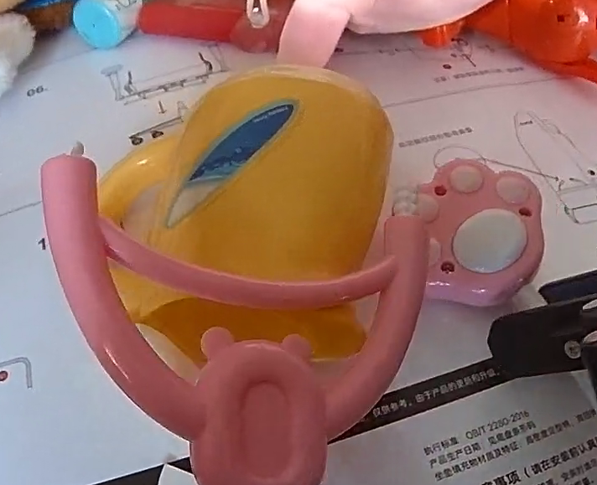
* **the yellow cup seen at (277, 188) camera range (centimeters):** 16.9
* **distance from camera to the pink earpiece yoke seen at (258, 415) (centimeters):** 12.1
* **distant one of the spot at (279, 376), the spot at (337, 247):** spot at (337, 247)
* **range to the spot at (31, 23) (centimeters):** 31.1
